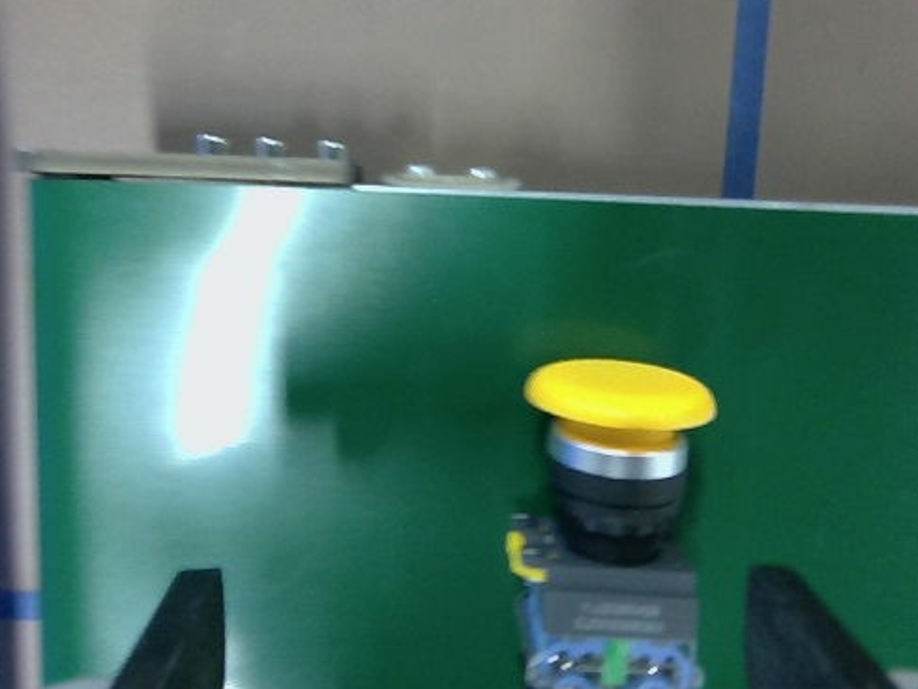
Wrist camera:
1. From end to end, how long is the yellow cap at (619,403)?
4.8 centimetres
